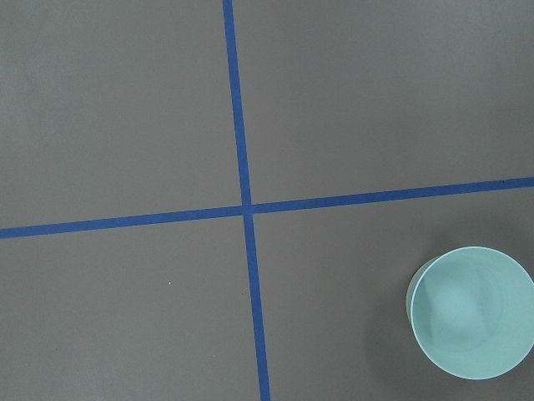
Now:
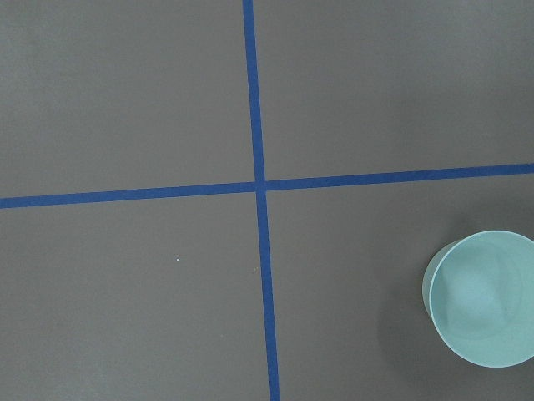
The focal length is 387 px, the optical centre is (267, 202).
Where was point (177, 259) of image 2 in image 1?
[169, 282]
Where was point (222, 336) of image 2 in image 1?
[214, 356]
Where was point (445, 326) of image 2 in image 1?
[429, 340]
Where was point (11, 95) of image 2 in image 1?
[7, 130]
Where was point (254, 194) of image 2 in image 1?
[241, 217]
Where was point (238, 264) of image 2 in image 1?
[227, 285]
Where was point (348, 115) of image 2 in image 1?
[329, 140]
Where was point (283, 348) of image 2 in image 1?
[273, 366]
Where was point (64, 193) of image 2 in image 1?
[60, 222]
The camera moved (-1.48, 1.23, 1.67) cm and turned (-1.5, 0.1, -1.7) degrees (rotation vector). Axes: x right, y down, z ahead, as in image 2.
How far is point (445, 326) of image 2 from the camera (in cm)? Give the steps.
In image 1: (429, 340)
Lens distortion: small
Without the rotation = (429, 340) rotated by (1.5, -0.1, 1.7) degrees = (423, 333)
Parallax in x = 423 - 445 = -22 px
Pixels from centre = 423 - 267 = 156 px
Depth = (focal length * move right - pixels from centre * move ahead) / parallax = (387 * (-1.48) - 156 * 1.67) / (-22) = (-572.76 - 260.52) / (-22) = -833.28 / (-22) = 37.9 cm
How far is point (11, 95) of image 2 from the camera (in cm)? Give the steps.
In image 1: (7, 130)
Lens distortion: small
Without the rotation = (7, 130) rotated by (1.5, -0.1, 1.7) degrees = (7, 112)
Parallax in y = 112 - 95 = 17 px
Pixels from centre = 112 - 202 = -90 px
Depth = (focal length * move down - pixels from centre * move ahead) / parallax = (387 * 1.23 - (-90) * 1.67) / 17 = (476.01 - (-150.3)) / 17 = 626.31 / 17 = 36.8 cm
